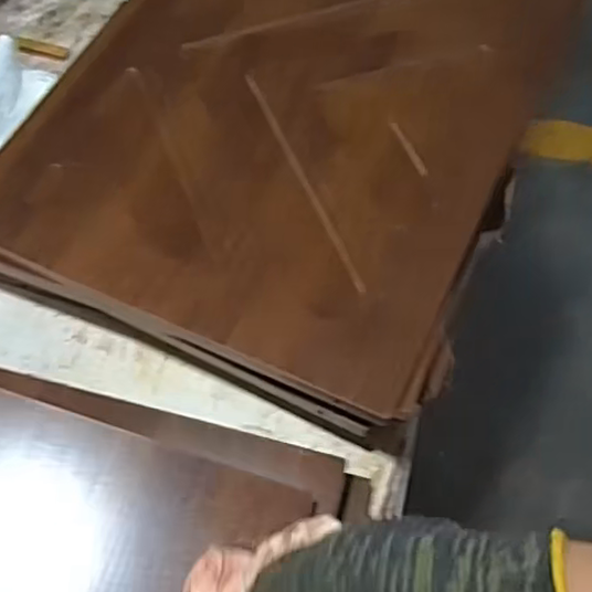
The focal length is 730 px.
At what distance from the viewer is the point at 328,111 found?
54.1 centimetres

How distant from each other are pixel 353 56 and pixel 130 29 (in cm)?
17.8

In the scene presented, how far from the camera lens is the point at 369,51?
0.570 metres

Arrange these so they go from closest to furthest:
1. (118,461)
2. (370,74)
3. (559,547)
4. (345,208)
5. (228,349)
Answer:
(559,547)
(118,461)
(228,349)
(345,208)
(370,74)

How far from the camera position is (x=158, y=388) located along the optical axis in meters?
0.494

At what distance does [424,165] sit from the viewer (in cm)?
51.2

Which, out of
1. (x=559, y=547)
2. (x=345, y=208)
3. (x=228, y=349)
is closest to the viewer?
(x=559, y=547)

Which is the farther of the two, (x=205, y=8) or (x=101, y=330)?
(x=205, y=8)

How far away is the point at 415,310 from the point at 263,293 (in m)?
0.094

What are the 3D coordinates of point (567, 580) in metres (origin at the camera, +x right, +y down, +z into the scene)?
(0.101, 0.107, 0.279)

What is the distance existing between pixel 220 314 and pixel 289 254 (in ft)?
0.209

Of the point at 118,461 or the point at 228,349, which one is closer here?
the point at 118,461

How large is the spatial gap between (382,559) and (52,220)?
0.321m

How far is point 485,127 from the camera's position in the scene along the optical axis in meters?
0.525

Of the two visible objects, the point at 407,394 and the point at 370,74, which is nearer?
the point at 407,394

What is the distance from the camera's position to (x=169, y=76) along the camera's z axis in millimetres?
553

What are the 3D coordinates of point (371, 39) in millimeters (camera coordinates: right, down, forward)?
(57, -198, 577)

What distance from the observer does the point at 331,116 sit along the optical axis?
1.763 feet

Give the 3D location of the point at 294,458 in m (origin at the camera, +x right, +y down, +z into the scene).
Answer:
(-0.001, 0.095, 0.421)

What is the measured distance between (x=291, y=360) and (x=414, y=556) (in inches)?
6.33

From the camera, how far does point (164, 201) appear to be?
1.622 feet

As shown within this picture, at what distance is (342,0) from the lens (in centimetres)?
59.7

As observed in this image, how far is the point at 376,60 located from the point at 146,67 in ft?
0.575
